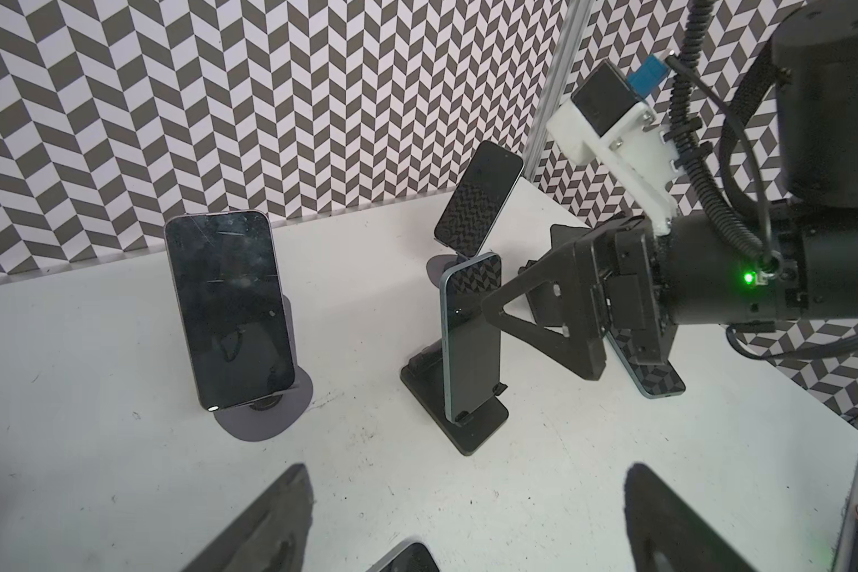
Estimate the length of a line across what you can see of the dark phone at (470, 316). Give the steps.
Actual size: about 15.3 cm
Edge pixels: (470, 259), (470, 412)
Size in pixels = 412 - 259 = 153 px
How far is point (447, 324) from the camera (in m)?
0.318
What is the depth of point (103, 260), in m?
0.469
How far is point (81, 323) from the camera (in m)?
0.387
